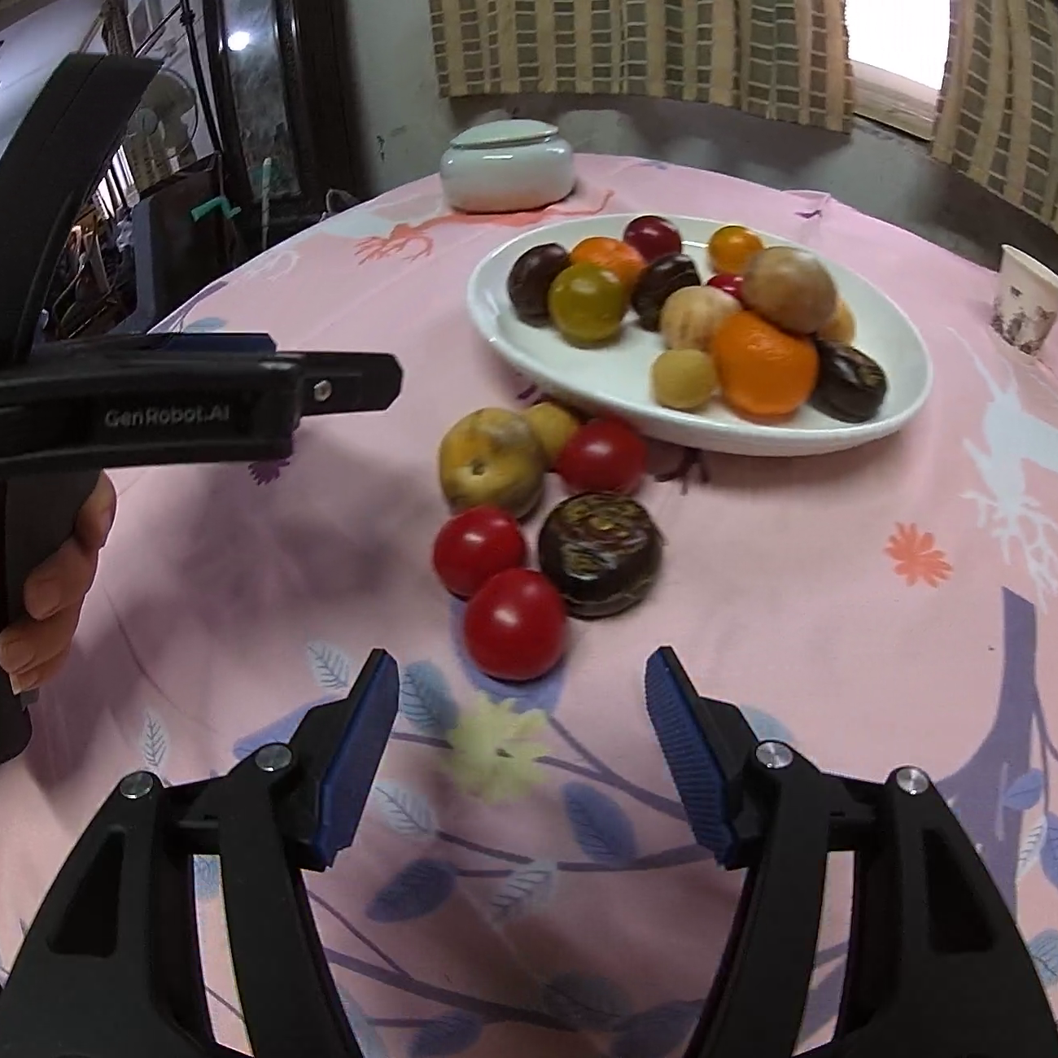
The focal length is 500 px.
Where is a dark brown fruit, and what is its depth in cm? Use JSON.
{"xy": [601, 554], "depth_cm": 15.0}
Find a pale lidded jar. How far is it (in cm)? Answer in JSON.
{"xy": [508, 168], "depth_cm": 37.5}
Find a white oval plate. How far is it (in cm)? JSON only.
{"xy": [614, 408], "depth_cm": 16.8}
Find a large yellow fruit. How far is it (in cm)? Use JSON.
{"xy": [491, 465], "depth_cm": 16.9}
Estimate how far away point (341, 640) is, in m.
0.161
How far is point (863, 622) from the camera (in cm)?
14.5
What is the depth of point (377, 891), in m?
0.109
